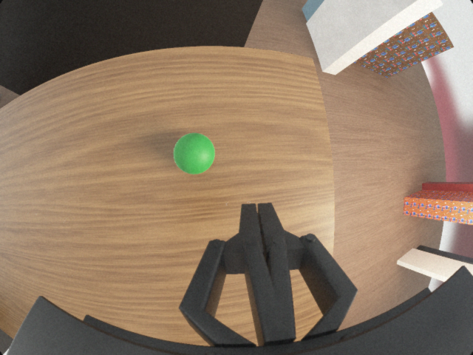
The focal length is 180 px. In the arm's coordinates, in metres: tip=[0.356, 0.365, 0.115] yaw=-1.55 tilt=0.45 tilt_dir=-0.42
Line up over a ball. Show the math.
Ball: at (194, 153)
Where the gripper would land: (230, 197)
Error right in the image ≈ -0.039 m
Error up in the image ≈ 0.046 m
Image right, in the arm's axes = (cos(yaw), sin(yaw)) = (cos(-1.55), sin(-1.55)) = (0.021, -1.000)
Image up, in the arm's axes = (-sin(yaw), cos(yaw)) = (1.000, 0.021)
Move = error right × image right + error up × image up = -0.039 × (0.021, -1.000) + 0.046 × (1.000, 0.021) = (0.045, 0.040) m
Target = tip + move = (0.356, 0.365) + (0.045, 0.040) = (0.401, 0.405) m
Distance to move = √(0.045² + 0.040²) = 0.060 m
Lined up before the move (within 0.02 m)? 0.060 ≥ 0.02, so no
